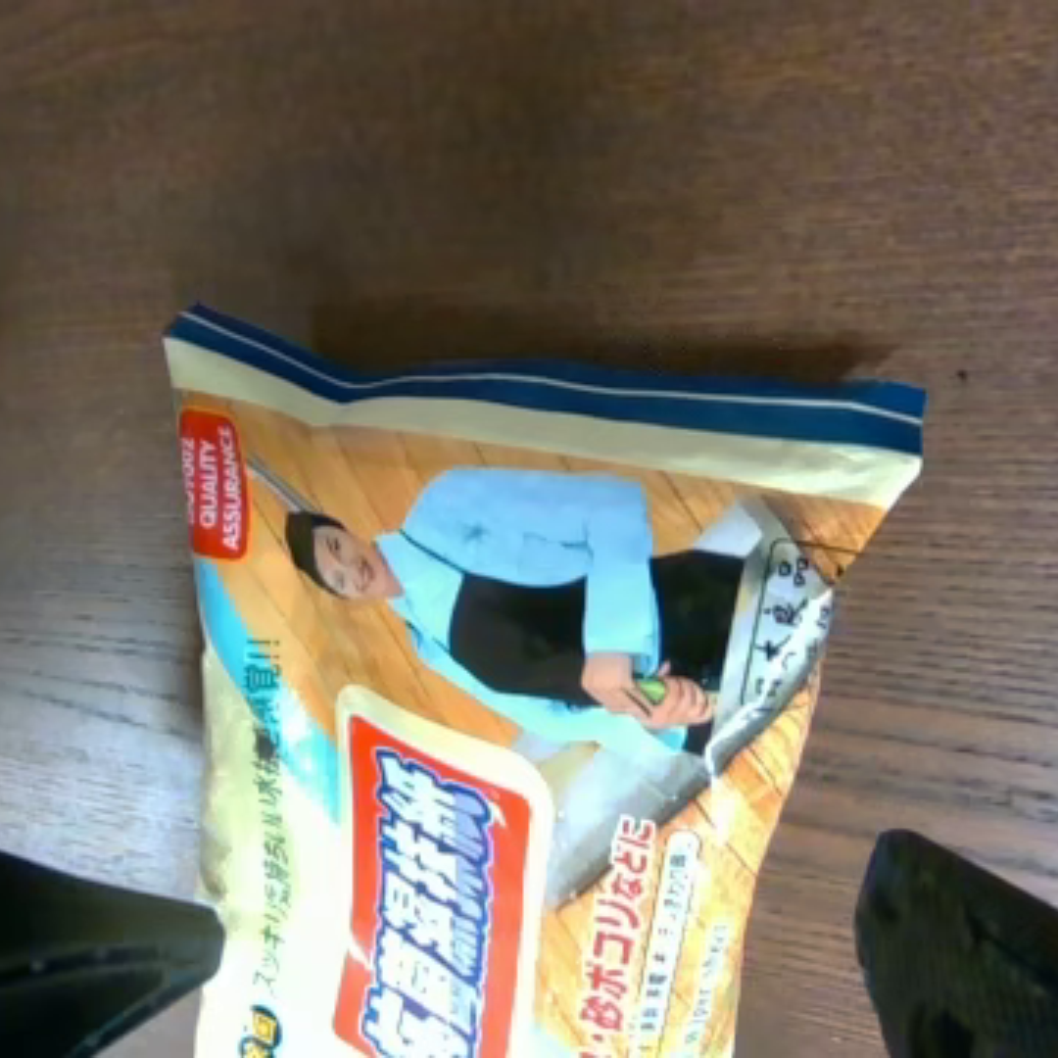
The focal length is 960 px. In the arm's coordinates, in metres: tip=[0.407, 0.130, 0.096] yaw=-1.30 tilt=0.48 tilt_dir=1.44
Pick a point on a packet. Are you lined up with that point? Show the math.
Packet: pixel (527, 548)
Going straight down, the gripper lands at: (578, 657)
Error right in the image ~ -0.009 m
Error up in the image ~ 0.016 m
Image right, in the arm's axes = (cos(yaw), sin(yaw)) = (cos(-1.30), sin(-1.30)) = (0.267, -0.964)
Image up, in the arm's axes = (-sin(yaw), cos(yaw)) = (0.964, 0.267)
Move = error right * image right + error up * image up = -0.009 * (0.267, -0.964) + 0.016 * (0.964, 0.267) = (0.013, 0.013) m
Goal = tip + move = (0.407, 0.130) + (0.013, 0.013) = (0.420, 0.143) m
Length of the move = sqrt(0.013**2 + 0.013**2) = 0.018 m
Lined up (within 0.02 m)? 0.018 < 0.02, so yes
